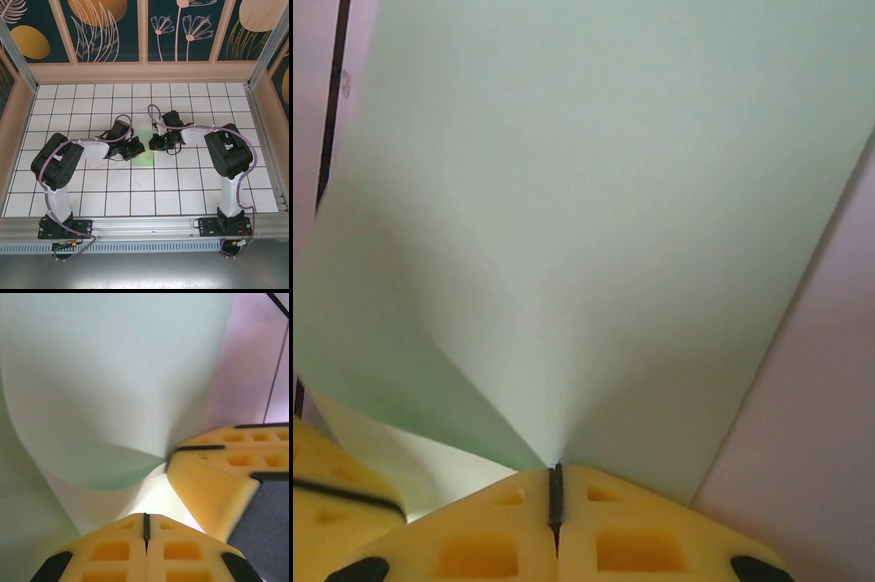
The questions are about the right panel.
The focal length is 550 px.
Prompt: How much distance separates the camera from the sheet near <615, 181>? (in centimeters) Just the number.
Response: 8.3

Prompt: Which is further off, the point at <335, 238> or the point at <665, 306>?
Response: point at <335, 238>

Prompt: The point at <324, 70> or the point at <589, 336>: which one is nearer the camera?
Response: point at <589, 336>

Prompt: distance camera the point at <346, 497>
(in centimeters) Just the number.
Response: 9.6

